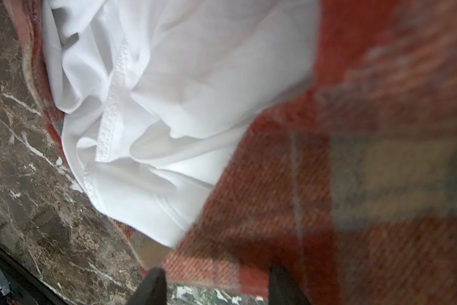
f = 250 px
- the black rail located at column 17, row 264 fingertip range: 403 millimetres
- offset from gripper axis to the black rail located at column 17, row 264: 283 millimetres to the left, 222 millimetres down
